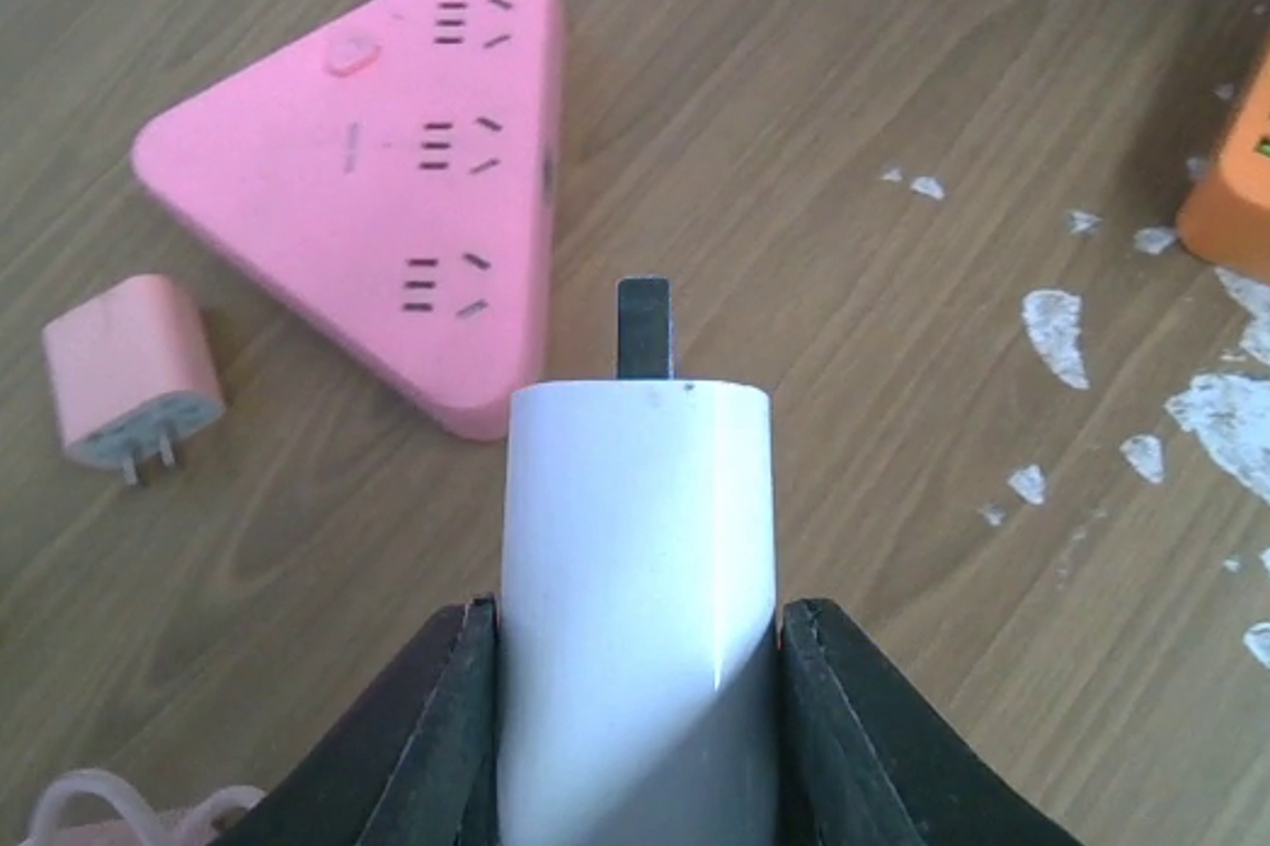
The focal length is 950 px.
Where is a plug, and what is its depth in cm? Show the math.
Position in the image: (129, 359)
Opposite edges: (106, 291), (152, 458)
Size in pixels = sqrt((152 - 106)^2 + (458 - 291)^2) = 173 px
Real size: about 5.1 cm
Depth = focal length * real size / size in pixels = 950 * 5.1 / 173 = 28.0 cm
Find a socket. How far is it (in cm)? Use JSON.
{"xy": [372, 168], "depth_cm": 26.0}
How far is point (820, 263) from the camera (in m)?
0.260
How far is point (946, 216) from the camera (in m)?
0.256
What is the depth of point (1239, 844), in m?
0.192
